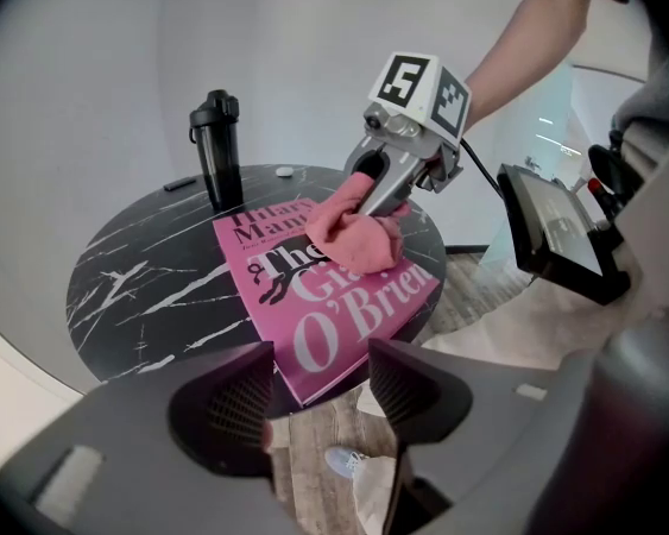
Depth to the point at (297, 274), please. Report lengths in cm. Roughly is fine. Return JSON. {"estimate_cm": 14}
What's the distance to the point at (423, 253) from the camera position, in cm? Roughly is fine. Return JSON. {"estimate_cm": 26}
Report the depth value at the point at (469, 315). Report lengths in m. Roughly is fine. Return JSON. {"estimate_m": 1.14}
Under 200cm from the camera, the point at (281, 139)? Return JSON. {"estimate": true}
